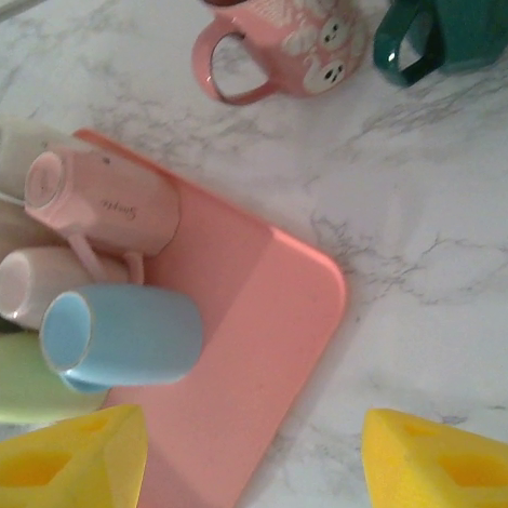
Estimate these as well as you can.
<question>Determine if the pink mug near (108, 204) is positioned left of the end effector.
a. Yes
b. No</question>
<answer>a.</answer>
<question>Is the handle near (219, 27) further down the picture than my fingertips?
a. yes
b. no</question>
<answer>b.</answer>
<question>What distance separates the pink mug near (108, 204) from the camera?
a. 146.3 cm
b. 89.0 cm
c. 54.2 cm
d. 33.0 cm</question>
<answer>d.</answer>
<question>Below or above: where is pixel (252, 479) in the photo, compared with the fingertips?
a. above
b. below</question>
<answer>b.</answer>
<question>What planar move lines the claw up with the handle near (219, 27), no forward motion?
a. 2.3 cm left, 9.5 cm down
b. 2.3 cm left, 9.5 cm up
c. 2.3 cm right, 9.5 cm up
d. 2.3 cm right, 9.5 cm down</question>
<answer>b.</answer>
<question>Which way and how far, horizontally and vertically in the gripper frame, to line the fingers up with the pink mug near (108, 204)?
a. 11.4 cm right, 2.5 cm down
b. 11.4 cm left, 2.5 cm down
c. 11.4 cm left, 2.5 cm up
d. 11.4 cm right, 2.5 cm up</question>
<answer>b.</answer>
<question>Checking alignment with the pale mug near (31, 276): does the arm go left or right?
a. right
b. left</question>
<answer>b.</answer>
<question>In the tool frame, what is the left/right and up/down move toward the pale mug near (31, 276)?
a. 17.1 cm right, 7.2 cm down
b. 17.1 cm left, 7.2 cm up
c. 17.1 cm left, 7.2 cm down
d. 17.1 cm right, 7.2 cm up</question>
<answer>c.</answer>
